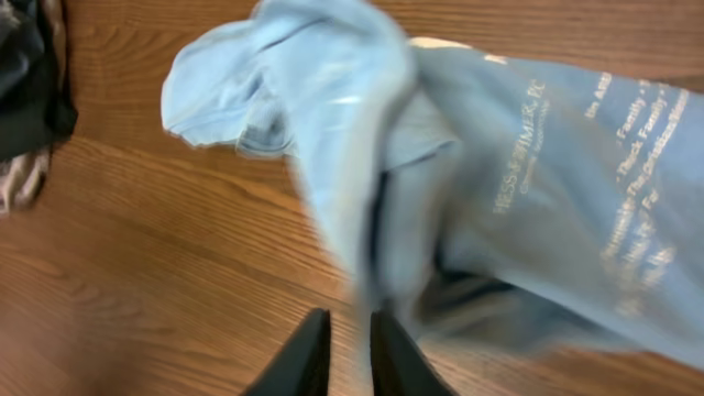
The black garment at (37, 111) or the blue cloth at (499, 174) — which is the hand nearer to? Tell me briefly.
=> The nearer one: the blue cloth.
